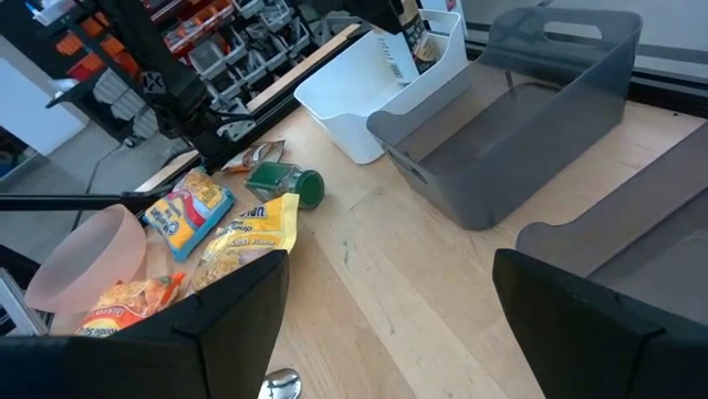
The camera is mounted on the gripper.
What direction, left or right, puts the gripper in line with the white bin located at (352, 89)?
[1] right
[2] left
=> [2] left
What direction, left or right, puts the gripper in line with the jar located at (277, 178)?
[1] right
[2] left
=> [2] left
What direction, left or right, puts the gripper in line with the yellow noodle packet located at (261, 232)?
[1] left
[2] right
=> [1] left
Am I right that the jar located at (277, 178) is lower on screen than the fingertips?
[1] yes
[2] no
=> [2] no
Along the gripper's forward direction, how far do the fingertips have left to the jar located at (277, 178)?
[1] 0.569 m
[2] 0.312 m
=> [2] 0.312 m
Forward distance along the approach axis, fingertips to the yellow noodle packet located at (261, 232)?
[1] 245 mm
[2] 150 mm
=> [1] 245 mm
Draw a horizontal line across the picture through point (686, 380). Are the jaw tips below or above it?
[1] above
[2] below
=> [1] above
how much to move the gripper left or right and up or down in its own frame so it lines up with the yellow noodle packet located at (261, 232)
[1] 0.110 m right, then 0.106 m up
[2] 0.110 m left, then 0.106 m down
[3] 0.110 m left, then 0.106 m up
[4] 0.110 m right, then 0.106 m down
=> [2] 0.110 m left, then 0.106 m down
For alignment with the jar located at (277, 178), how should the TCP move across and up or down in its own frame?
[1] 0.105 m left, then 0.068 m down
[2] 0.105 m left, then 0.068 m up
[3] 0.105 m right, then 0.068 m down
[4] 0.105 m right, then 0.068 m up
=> [1] 0.105 m left, then 0.068 m down
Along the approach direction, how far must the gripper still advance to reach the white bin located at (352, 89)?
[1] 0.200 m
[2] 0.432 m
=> [2] 0.432 m
